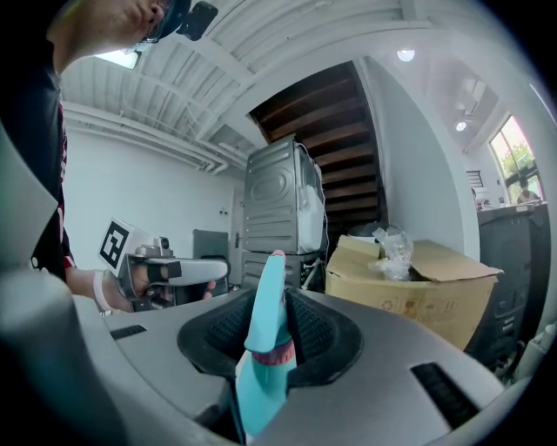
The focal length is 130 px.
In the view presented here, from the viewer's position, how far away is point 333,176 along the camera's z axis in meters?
1.820

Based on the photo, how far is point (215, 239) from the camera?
2076mm

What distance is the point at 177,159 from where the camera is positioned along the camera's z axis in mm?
1814

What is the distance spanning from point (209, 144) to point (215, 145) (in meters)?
0.119

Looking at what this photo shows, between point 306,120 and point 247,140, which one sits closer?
point 306,120

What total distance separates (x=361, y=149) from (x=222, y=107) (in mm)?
1731

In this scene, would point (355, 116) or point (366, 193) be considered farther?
point (366, 193)

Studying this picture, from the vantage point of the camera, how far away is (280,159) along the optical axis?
89.4 centimetres

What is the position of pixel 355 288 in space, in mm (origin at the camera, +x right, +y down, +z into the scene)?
(219, 188, 319)

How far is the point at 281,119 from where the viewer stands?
1.420 metres

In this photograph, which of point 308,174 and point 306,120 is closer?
point 308,174

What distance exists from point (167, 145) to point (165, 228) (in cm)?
127.2

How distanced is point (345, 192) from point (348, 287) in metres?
1.957

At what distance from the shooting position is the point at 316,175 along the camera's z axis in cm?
111.4

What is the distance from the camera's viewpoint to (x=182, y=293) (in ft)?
0.489

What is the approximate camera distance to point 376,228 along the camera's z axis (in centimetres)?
107.1

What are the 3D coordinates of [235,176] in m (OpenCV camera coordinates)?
(-0.970, -1.043, 2.802)

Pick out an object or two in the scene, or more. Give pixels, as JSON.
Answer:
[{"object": "pink collar", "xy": [275, 354]}]
